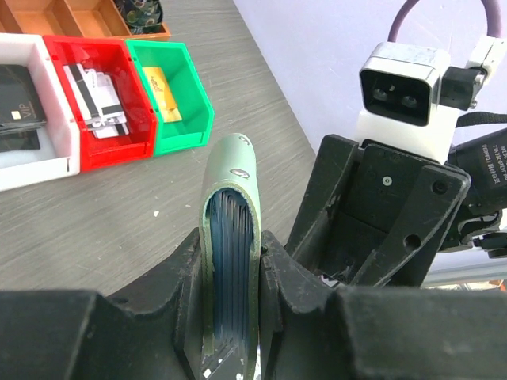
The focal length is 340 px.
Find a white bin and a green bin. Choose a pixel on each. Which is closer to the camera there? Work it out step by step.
White bin: at (5, 170), depth ~ 39.9 cm
Green bin: at (177, 138), depth ~ 57.9 cm
Compare the depths: 39.9 < 57.9
Closer to the camera: white bin
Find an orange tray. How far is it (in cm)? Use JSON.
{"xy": [47, 17], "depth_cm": 52.9}
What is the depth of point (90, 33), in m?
0.57
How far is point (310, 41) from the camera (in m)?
0.84
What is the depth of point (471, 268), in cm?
81.1
